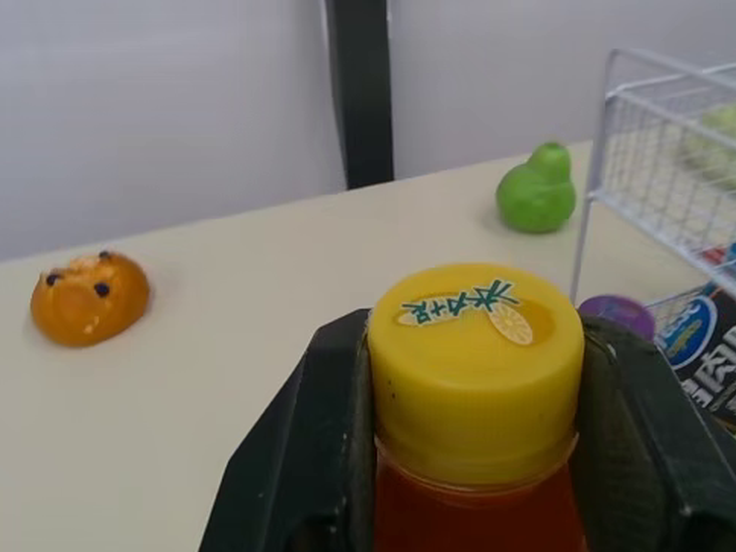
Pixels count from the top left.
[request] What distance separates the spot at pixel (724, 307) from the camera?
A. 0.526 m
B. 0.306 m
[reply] B
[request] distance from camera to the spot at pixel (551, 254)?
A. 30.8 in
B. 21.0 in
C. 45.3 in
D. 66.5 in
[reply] B
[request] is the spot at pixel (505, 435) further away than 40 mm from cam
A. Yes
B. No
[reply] A
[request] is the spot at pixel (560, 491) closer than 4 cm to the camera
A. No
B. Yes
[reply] A
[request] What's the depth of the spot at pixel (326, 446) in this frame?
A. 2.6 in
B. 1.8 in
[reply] A
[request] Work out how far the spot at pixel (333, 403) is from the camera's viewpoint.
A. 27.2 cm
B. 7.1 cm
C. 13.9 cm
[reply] B
